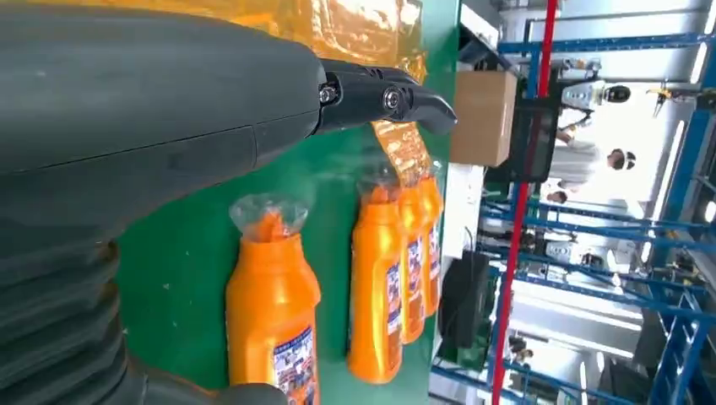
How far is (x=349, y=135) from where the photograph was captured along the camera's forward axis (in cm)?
48.9

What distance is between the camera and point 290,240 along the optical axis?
329mm

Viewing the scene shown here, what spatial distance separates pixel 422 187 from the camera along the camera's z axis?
636mm

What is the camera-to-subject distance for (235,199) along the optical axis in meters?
0.33

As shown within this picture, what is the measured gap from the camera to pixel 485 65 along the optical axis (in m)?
0.98

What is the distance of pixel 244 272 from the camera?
324mm

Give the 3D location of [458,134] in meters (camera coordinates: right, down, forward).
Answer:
(0.253, -0.177, 0.915)

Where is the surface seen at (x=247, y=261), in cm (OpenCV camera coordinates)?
(-9.6, 5.0, 32.3)

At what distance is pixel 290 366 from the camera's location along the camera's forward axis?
34.5cm

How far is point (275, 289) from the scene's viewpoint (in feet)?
1.06

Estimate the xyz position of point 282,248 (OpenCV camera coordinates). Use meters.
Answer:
(-0.066, 0.038, 0.325)

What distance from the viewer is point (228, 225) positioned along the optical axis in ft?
1.07
